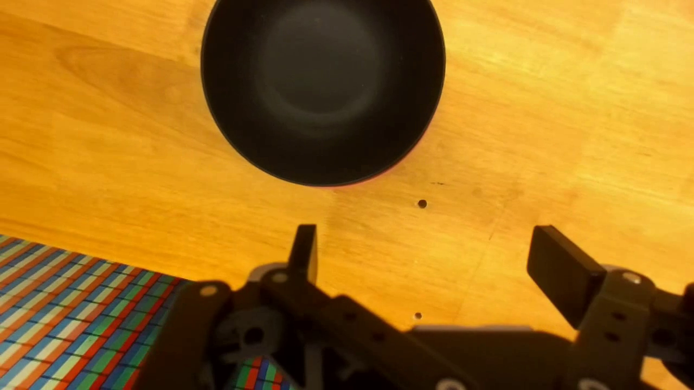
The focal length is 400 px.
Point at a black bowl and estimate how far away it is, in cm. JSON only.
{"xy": [323, 68], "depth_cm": 35.0}
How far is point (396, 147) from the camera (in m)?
0.32
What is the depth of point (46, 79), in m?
0.36
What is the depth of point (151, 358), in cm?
8.4
